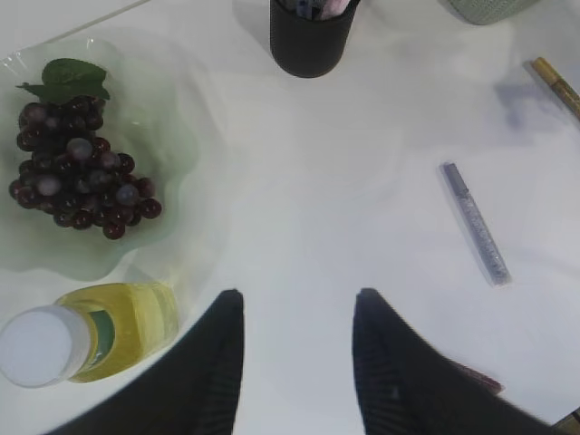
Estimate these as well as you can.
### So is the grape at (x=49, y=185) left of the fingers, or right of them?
Left

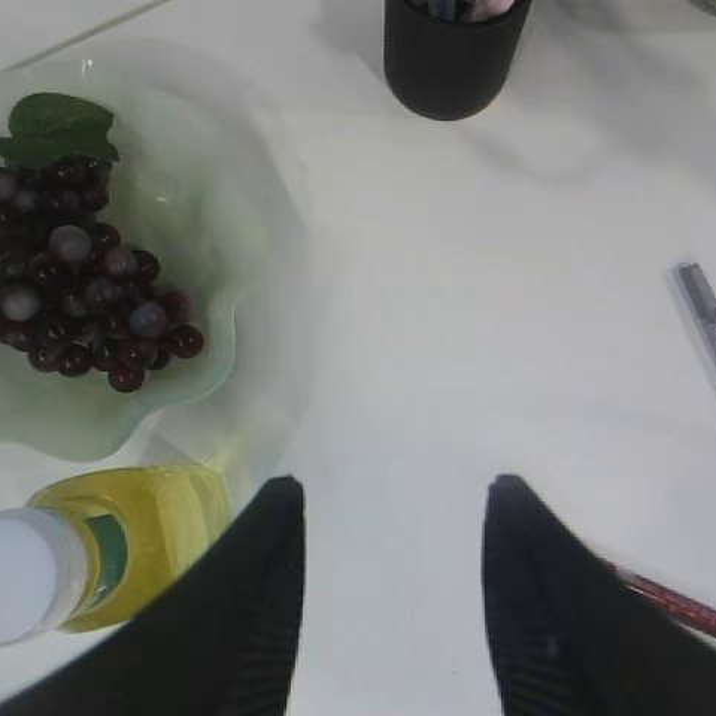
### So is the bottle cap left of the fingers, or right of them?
Left

